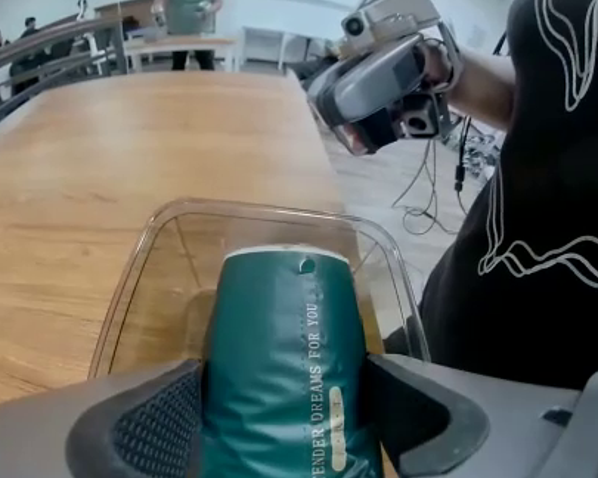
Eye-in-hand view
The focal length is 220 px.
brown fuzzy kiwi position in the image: not found
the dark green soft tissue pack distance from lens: 3.2 inches
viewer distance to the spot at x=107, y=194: 9.0 inches
